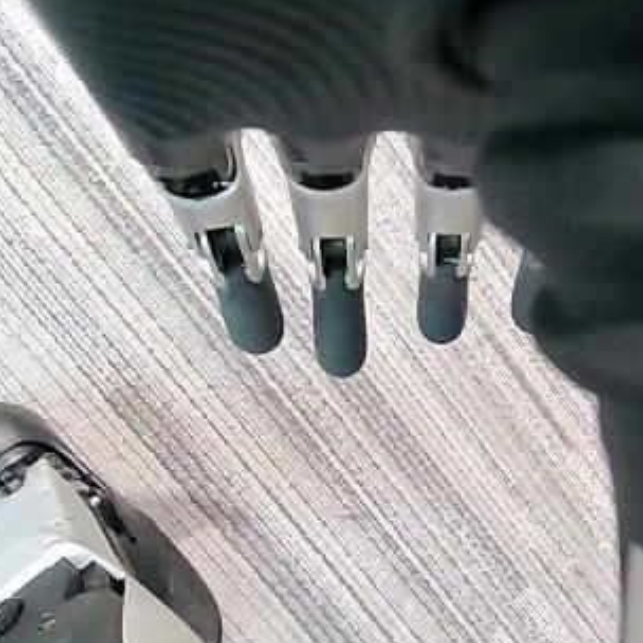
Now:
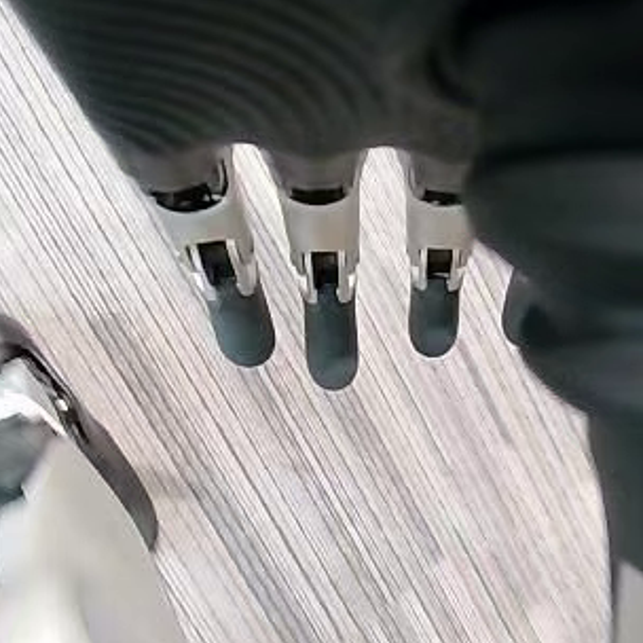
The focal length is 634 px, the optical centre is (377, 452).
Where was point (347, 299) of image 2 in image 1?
moved
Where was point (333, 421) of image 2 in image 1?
[383, 457]
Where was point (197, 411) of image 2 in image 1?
[240, 475]
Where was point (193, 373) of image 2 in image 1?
[227, 433]
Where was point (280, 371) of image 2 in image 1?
[320, 413]
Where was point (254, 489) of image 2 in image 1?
[316, 549]
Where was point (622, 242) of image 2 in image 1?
on the gripper
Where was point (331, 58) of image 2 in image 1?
on the gripper
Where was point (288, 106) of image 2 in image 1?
on the gripper
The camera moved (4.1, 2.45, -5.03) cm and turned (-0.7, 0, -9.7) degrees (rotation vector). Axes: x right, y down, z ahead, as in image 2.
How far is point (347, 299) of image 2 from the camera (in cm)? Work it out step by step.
Match in image 1: it moved, so can't triangulate
Estimated depth ≈ 15.3 cm
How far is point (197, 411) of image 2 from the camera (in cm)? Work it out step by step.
Match in image 1: (240, 475)
Lens distortion: small
With the camera's turn undone = (240, 475) rotated by (0.7, 0, 9.7) degrees = (239, 444)
Shift in x = 239 − 197 = 42 px
Pixels from centre = 239 − 377 = -138 px
Depth = (focal length × move right − pixels from centre × move ahead) / shift = (634 × 4.1 − (-138) × (-5.03)) / 42 = (2599.4 − 694.14) / 42 = 1905.26 / 42 = 45.4 cm
